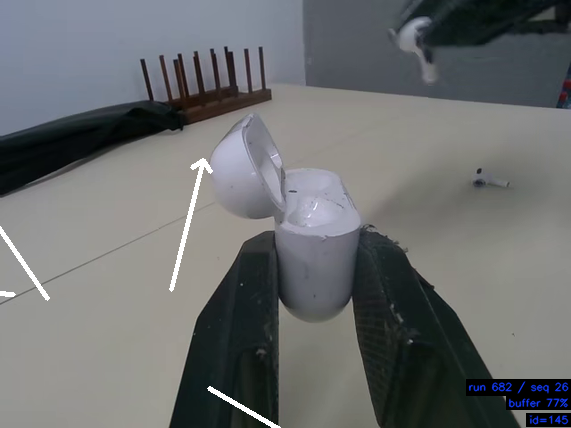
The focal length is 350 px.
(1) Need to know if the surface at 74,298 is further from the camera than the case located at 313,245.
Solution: Yes
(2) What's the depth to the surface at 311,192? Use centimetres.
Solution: 8.8 cm
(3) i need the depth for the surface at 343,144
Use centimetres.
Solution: 41.6 cm
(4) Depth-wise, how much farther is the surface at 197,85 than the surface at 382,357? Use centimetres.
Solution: 58.2 cm
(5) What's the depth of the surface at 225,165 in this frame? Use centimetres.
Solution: 7.7 cm
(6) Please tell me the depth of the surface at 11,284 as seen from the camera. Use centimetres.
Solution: 23.9 cm
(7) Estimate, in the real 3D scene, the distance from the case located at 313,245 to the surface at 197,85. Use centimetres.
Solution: 64.6 cm
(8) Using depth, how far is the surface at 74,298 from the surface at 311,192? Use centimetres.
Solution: 20.1 cm
